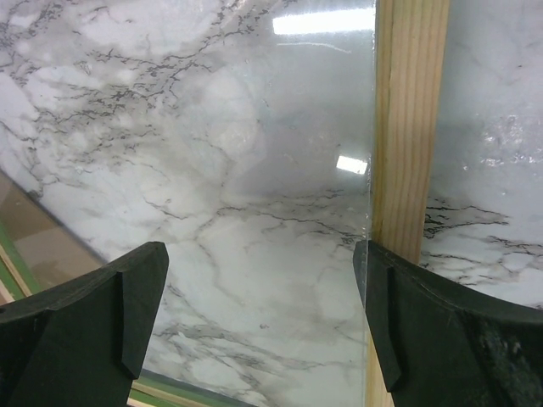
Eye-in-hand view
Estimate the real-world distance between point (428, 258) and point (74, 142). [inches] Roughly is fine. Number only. 8
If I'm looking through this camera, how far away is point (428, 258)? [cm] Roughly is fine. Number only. 15
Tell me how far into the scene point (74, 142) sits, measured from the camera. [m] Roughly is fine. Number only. 0.20
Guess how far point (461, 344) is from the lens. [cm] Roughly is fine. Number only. 7
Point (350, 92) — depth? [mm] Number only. 130
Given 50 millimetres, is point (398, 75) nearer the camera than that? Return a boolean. False
